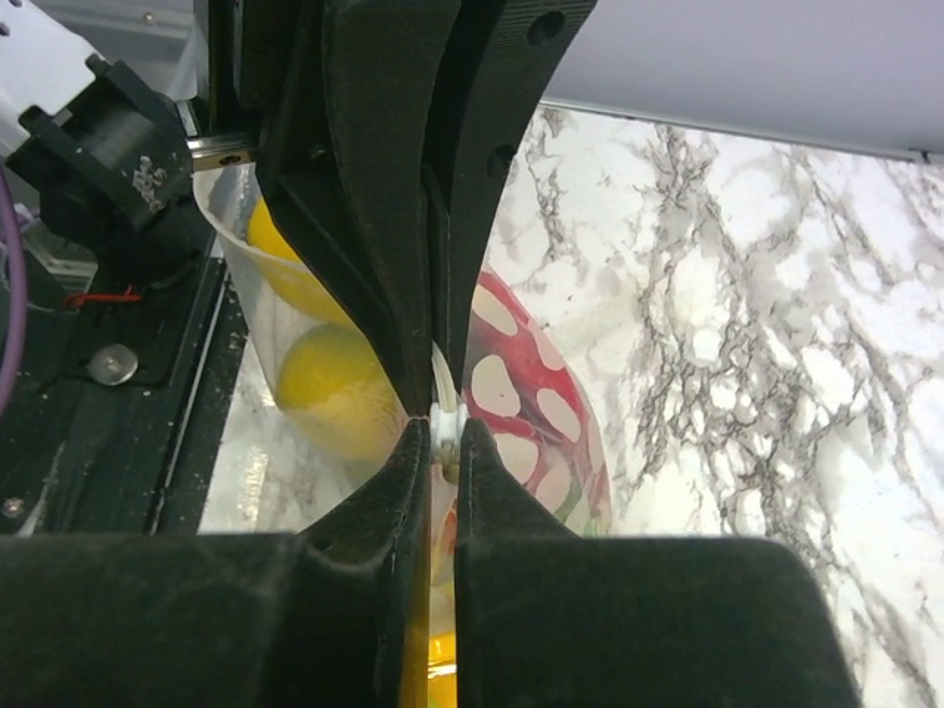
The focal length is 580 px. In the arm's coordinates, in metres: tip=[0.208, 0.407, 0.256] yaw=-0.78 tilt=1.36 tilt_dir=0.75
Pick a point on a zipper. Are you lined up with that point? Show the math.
Zipper: pixel (444, 397)
Going straight down, the gripper lands at: (407, 567)
Error right in the image ≈ -0.002 m
Error up in the image ≈ 0.011 m
Image right, in the arm's axes = (cos(yaw), sin(yaw)) = (cos(-0.78), sin(-0.78)) = (0.711, -0.703)
Image up, in the arm's axes = (-sin(yaw), cos(yaw)) = (0.703, 0.711)
Move = error right * image right + error up * image up = -0.002 * (0.711, -0.703) + 0.011 * (0.703, 0.711) = (0.006, 0.009) m
New position = tip + move = (0.208, 0.407) + (0.006, 0.009) = (0.214, 0.416) m
Length of the move = sqrt(0.006^2 + 0.009^2) = 0.011 m
Lined up (within 0.02 m)? 0.011 < 0.02, so yes
